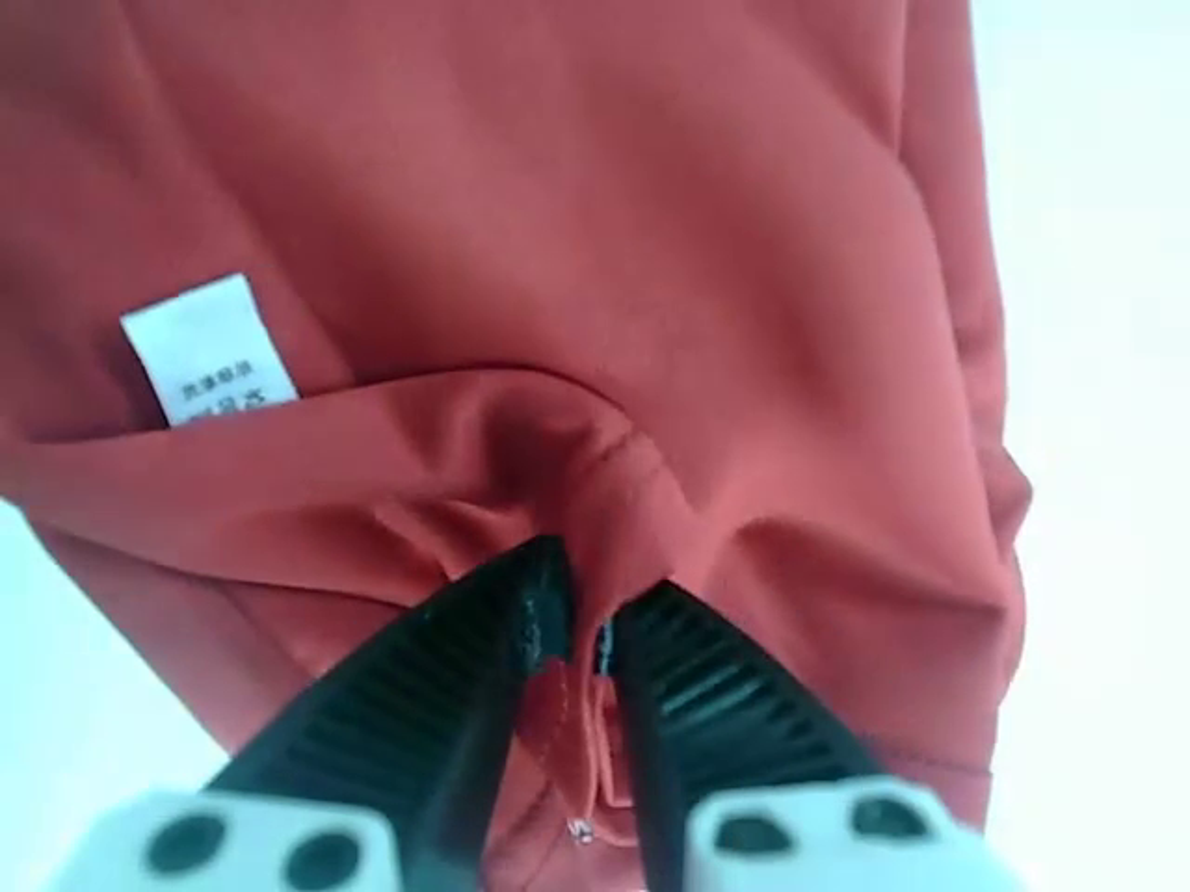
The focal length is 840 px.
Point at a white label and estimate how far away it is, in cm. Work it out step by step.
Position in the image: (211, 354)
Endpoints: (180, 294), (232, 411)
Size in the image = √((232 − 180)² + (411 − 294)²) = 128 px
Real size ≈ 1.9 cm
Depth = focal length × real size / size in the image = 840 × 1.9 / 128 = 12.5 cm
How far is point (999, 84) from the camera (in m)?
0.124
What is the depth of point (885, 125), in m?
0.121
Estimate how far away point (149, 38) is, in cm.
11.2
